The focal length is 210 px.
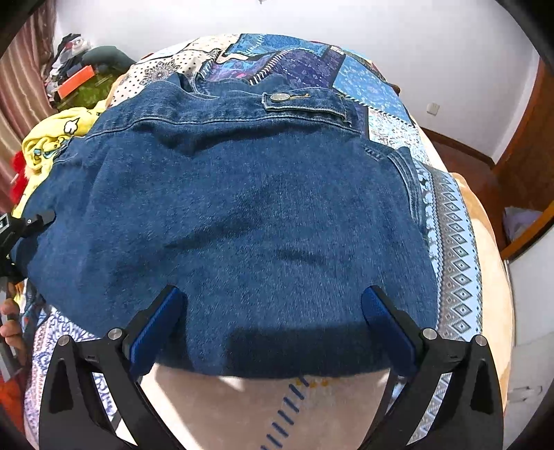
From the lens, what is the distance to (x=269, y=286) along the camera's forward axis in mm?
108

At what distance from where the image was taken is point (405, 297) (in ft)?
0.342

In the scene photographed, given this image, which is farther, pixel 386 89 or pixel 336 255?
pixel 386 89

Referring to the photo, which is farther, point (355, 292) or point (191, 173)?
point (191, 173)

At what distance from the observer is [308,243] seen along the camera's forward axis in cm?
12.1

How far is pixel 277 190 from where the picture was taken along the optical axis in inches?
5.28

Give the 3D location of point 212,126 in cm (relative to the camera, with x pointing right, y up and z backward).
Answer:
(-4.4, 7.8, -14.5)

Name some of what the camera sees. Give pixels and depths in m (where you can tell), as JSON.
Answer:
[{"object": "bed", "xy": [460, 242]}, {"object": "denim garment", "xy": [242, 225], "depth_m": 0.124}]

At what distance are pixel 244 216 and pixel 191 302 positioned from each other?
2.26 inches

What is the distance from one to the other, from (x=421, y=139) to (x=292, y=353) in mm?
454

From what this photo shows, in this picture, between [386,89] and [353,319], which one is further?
[386,89]

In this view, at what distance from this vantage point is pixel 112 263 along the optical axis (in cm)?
10.4

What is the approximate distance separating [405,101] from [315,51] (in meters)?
1.136

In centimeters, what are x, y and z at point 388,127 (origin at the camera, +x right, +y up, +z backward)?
(21.5, 18.3, -31.4)

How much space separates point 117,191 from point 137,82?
43.8cm

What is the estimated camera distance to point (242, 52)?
1.274 feet

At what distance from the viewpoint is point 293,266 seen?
0.114 m

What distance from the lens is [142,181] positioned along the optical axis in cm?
13.3
